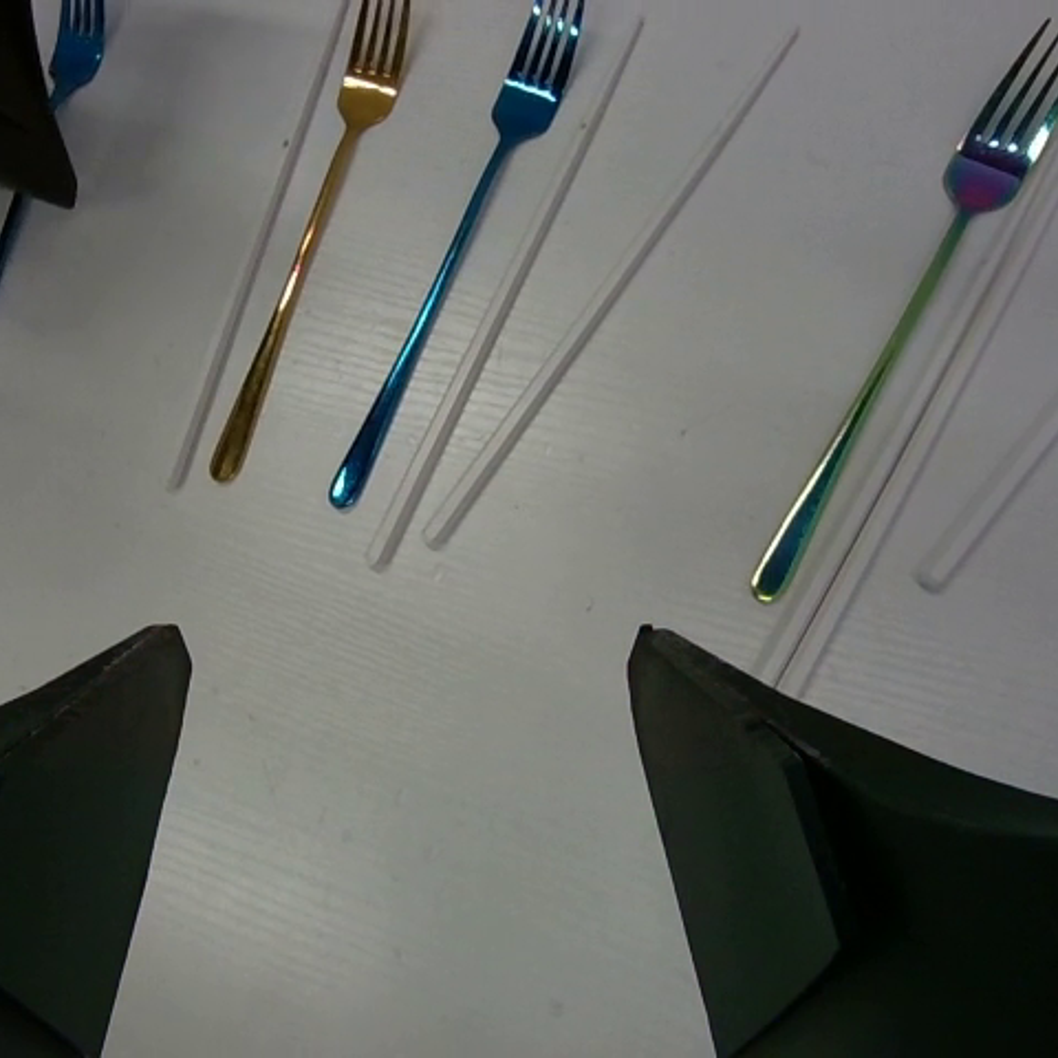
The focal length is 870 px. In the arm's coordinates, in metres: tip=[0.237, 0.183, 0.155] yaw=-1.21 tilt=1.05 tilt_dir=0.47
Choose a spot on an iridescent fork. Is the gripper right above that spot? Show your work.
Iridescent fork: pixel (990, 166)
Spot straight below the gripper: (501, 665)
Offset right in the picture ≈ 0.171 m
Offset up in the picture ≈ 0.163 m
Picture right, in the arm's axes = (cos(yaw), sin(yaw)) = (cos(-1.21), sin(-1.21)) = (0.353, -0.936)
Picture up, in the arm's axes = (-sin(yaw), cos(yaw)) = (0.936, 0.353)
Move = offset right * picture right + offset up * picture up = 0.171 * (0.353, -0.936) + 0.163 * (0.936, 0.353) = (0.213, -0.103) m
New position = tip + move = (0.237, 0.183) + (0.213, -0.103) = (0.450, 0.080) m
Distance to move = sqrt(0.213^2 + (-0.103)^2) = 0.237 m
Lined up (within 0.02 m)? 0.237 >= 0.02, so no
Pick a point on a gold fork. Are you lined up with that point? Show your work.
Gold fork: pixel (369, 98)
Spot straight below the gripper: (501, 665)
Offset right in the picture ≈ -0.045 m
Offset up in the picture ≈ 0.223 m
Picture right, in the arm's axes = (cos(yaw), sin(yaw)) = (cos(-1.21), sin(-1.21)) = (0.353, -0.936)
Picture up, in the arm's axes = (-sin(yaw), cos(yaw)) = (0.936, 0.353)
Move = offset right * picture right + offset up * picture up = -0.045 * (0.353, -0.936) + 0.223 * (0.936, 0.353) = (0.193, 0.121) m
New position = tip + move = (0.237, 0.183) + (0.193, 0.121) = (0.430, 0.304) m
Distance to move = sqrt(0.193^2 + 0.121^2) = 0.228 m
Lined up (within 0.02 m)? 0.228 >= 0.02, so no
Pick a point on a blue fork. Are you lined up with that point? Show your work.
Blue fork: pixel (80, 49)
Spot straight below the gripper: (501, 665)
Offset right in the picture ≈ -0.175 m
Offset up in the picture ≈ 0.267 m
Picture right, in the arm's axes = (cos(yaw), sin(yaw)) = (cos(-1.21), sin(-1.21)) = (0.353, -0.936)
Picture up, in the arm's axes = (-sin(yaw), cos(yaw)) = (0.936, 0.353)
Move = offset right * picture right + offset up * picture up = -0.175 * (0.353, -0.936) + 0.267 * (0.936, 0.353) = (0.188, 0.258) m
New position = tip + move = (0.237, 0.183) + (0.188, 0.258) = (0.425, 0.441) m
Distance to move = sqrt(0.188^2 + 0.258^2) = 0.319 m
Lined up (within 0.02 m)? 0.319 >= 0.02, so no
